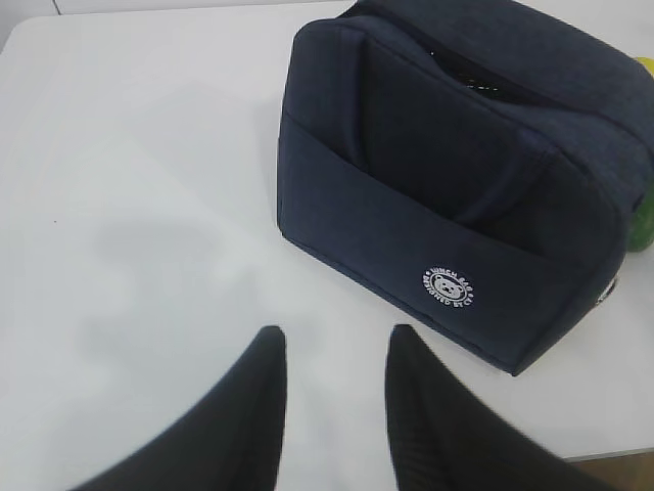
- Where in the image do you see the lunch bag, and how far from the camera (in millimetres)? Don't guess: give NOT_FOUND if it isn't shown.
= column 459, row 194, 184 mm
